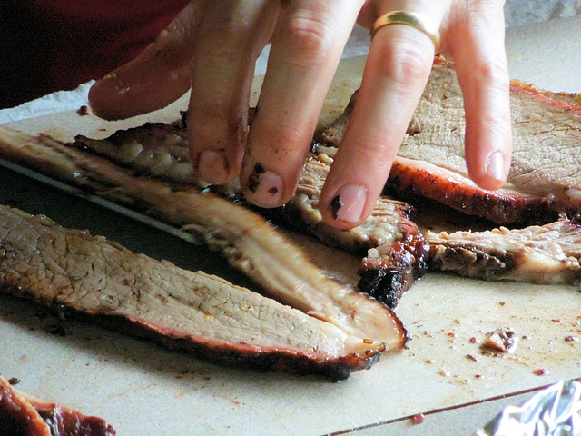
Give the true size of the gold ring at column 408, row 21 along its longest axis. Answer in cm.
2.0 centimetres
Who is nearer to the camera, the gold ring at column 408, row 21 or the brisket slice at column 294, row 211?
the gold ring
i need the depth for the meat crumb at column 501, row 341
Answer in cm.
33.9 centimetres
